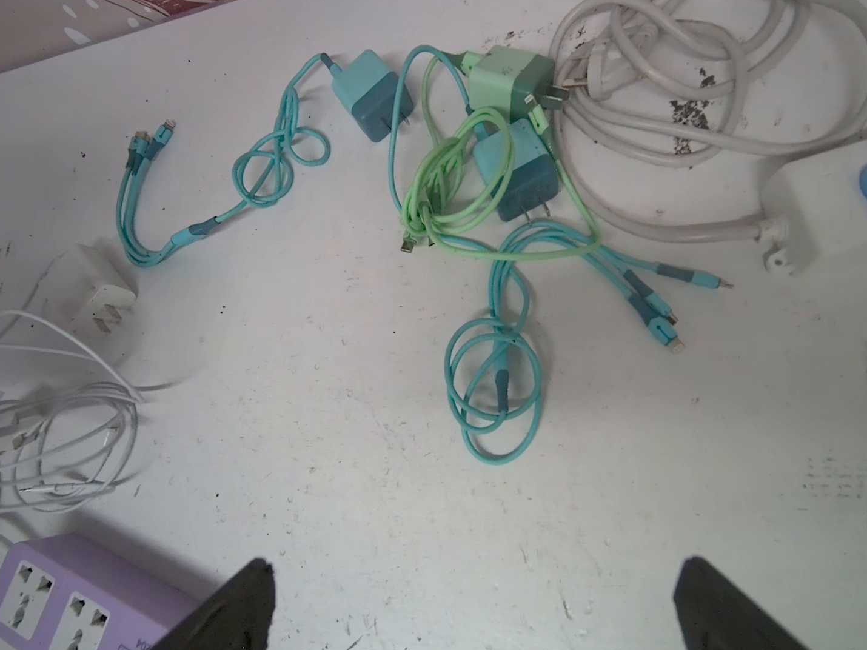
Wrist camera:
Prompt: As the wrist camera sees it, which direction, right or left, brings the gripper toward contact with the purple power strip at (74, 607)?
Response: left

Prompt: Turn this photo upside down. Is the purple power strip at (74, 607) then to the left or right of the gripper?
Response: right

